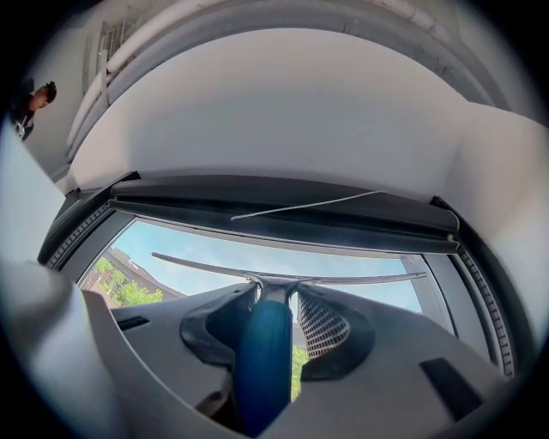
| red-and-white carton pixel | Can't see any red-and-white carton |
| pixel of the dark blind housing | (284, 219) |
